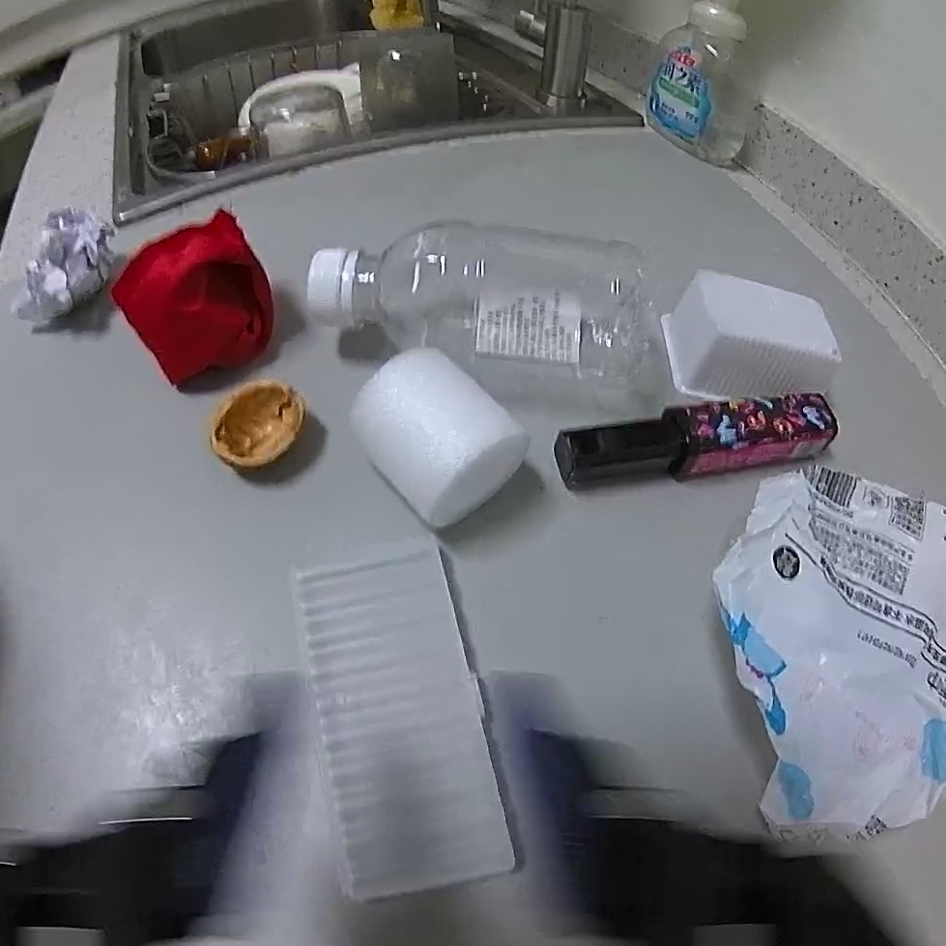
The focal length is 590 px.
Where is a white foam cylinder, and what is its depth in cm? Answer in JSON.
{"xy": [437, 437], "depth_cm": 17.2}
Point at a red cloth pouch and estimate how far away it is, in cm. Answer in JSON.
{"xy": [202, 298], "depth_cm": 20.6}
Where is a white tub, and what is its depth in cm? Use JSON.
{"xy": [752, 331], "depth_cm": 19.6}
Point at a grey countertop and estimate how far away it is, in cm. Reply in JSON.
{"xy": [157, 587], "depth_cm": 19.8}
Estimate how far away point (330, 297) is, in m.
0.206
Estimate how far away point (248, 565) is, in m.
0.200
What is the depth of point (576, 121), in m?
0.339
